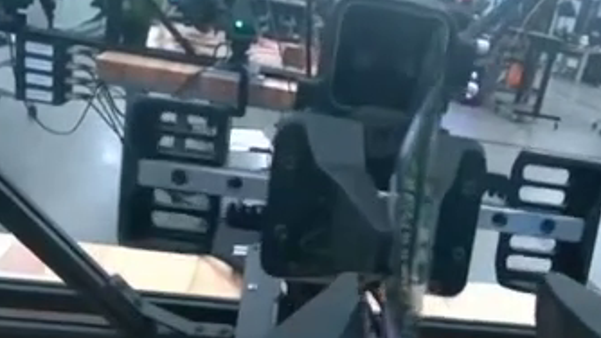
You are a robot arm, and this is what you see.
Question: Tell me: the spot at pixel x=353, y=74 or the spot at pixel x=555, y=306, which is nearer the camera?
Answer: The spot at pixel x=555, y=306 is nearer.

Question: Straight-line distance, the spot at pixel x=274, y=250 to the spot at pixel x=555, y=306?
Answer: I get 5 inches.

Question: Please tell me the depth of the spot at pixel x=274, y=250 as seen from the camera.
Answer: Around 8 inches.

Question: How far is the spot at pixel x=463, y=272 from the spot at pixel x=355, y=337?
Answer: That's roughly 5 inches.

Question: Tell me the distance from the viewpoint to the spot at pixel x=355, y=337.
Answer: Somewhere near 3 inches.

Question: Distance of the spot at pixel x=546, y=114 relative to the spot at pixel x=353, y=74?
Answer: Roughly 180 inches in a straight line.

Question: Which is at a greater distance from the camera, the spot at pixel x=463, y=272 or the spot at pixel x=544, y=124?
Answer: The spot at pixel x=544, y=124 is further.

Question: What's the depth to the spot at pixel x=546, y=114?
Answer: Maybe 173 inches.

